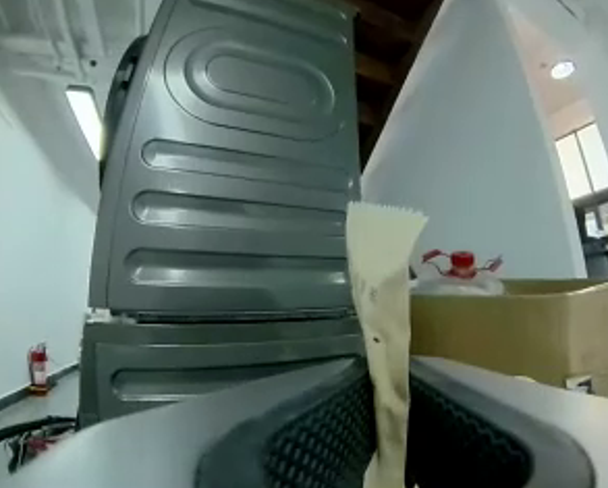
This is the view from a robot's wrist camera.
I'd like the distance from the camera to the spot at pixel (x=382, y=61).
Approx. 166.9 cm
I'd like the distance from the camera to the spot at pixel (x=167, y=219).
Approx. 51.2 cm
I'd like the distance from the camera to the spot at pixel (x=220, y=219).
Approx. 54.0 cm
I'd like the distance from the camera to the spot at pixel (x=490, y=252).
Approx. 118.8 cm
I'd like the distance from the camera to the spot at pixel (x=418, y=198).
Approx. 167.8 cm
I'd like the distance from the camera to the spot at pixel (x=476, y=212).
Approx. 127.1 cm
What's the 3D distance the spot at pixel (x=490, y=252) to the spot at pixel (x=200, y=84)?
Approx. 122.9 cm
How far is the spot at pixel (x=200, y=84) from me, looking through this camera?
Approx. 56.6 cm
